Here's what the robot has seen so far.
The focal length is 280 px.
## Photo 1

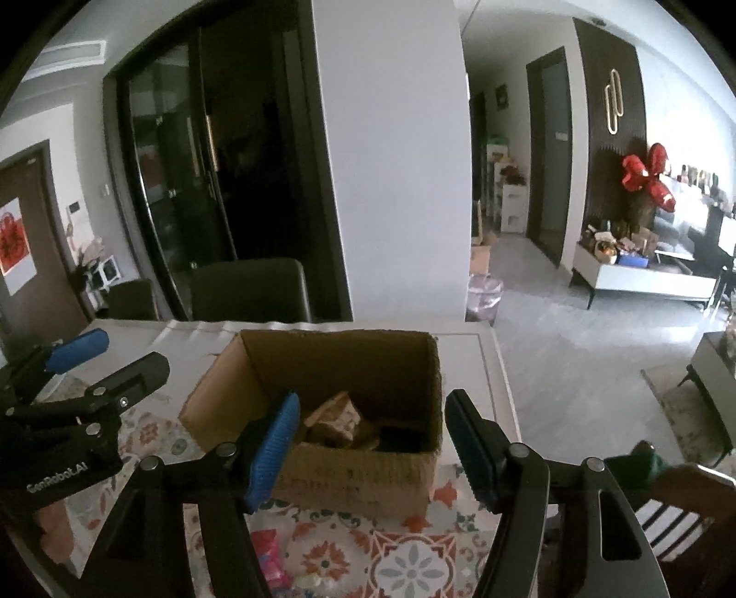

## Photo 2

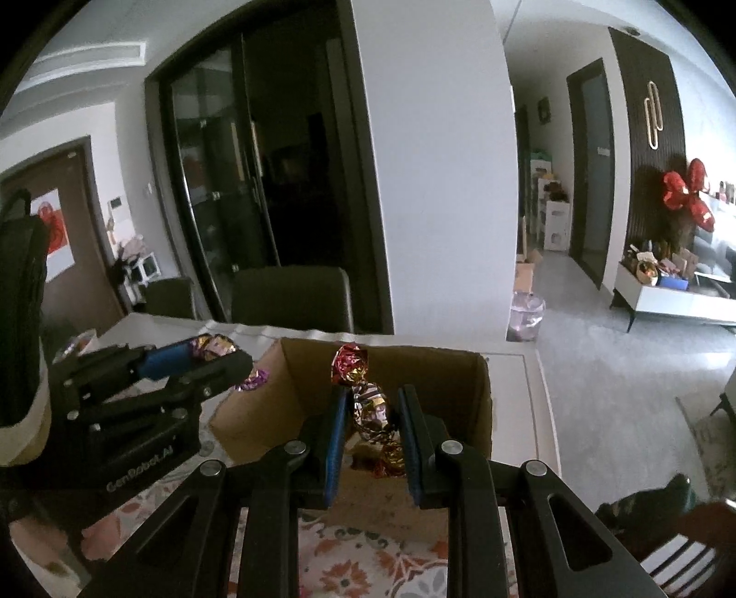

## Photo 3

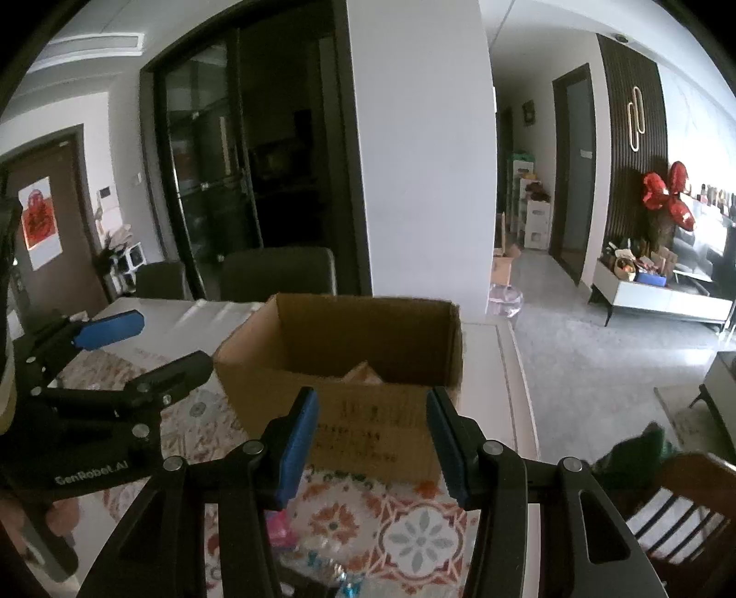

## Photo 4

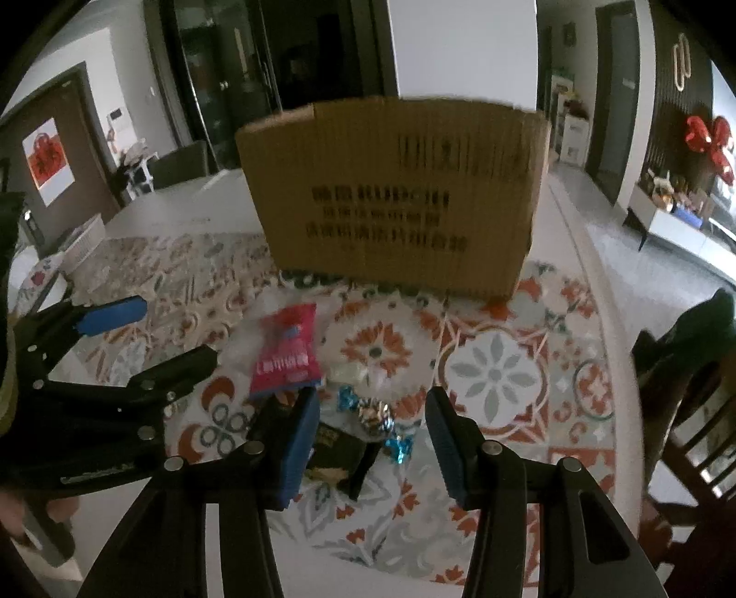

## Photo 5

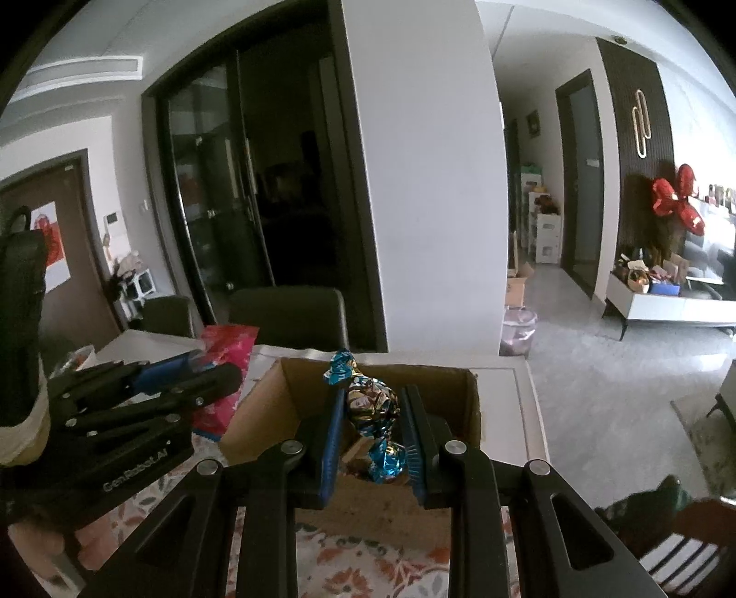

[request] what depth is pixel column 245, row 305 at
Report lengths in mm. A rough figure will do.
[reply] 718 millimeters
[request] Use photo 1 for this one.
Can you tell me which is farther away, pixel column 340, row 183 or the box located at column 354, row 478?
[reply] Pixel column 340, row 183
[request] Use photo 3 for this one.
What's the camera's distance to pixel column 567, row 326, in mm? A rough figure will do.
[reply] 1647 millimeters
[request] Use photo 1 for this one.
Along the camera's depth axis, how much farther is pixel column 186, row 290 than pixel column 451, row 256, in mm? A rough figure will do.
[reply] 462 millimeters
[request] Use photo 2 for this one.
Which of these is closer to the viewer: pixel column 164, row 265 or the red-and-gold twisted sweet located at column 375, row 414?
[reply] The red-and-gold twisted sweet located at column 375, row 414
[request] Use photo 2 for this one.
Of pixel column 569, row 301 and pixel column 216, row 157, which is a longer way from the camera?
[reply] Pixel column 569, row 301
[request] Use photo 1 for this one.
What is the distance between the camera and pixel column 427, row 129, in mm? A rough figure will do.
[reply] 941 millimeters
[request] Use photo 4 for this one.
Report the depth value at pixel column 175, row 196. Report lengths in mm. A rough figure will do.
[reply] 601 millimeters
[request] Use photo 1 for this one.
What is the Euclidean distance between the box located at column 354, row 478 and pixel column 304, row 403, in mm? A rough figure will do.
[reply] 196 millimeters
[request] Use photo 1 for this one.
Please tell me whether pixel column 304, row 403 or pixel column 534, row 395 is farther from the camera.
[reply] Pixel column 534, row 395
